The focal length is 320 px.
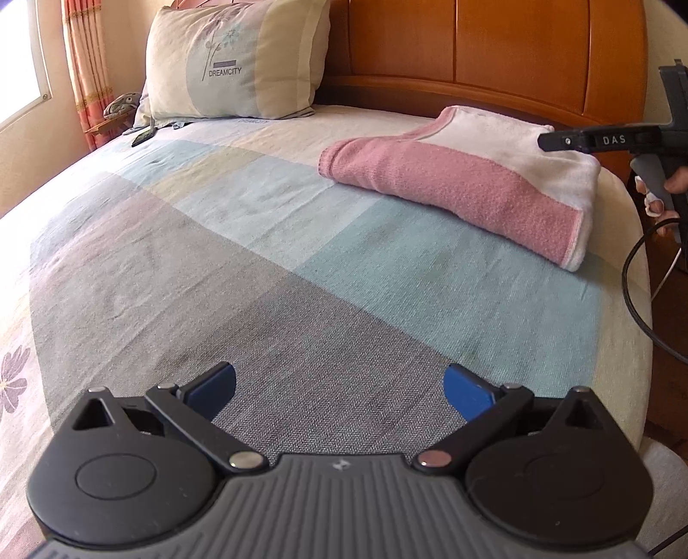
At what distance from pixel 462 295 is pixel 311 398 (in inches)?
4.96

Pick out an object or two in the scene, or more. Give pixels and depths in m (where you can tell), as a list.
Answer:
- patchwork bedspread (258, 258): 0.267 m
- dark remote (144, 136): 0.811 m
- pillow (234, 60): 0.580 m
- wooden headboard (516, 43): 0.413 m
- black cable (625, 292)

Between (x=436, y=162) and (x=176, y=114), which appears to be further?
(x=176, y=114)

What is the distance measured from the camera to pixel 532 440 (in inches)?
2.42

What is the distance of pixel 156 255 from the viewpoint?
0.957 ft

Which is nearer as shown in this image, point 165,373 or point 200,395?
point 200,395

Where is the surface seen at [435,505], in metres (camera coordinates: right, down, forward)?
(0.018, 0.040, 0.049)

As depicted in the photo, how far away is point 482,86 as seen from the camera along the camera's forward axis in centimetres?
50.9

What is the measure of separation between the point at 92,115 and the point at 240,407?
7.221ft

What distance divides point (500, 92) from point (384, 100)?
0.265 metres

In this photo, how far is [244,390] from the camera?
17.9cm

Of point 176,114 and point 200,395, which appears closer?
point 200,395

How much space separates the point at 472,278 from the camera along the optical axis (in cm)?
22.7

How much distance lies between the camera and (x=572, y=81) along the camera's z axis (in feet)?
1.269

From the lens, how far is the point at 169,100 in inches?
29.20

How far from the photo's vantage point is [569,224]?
20.9 cm

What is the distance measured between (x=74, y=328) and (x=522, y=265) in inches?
15.88

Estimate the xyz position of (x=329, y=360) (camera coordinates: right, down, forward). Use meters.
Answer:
(-0.006, 0.040, 0.191)
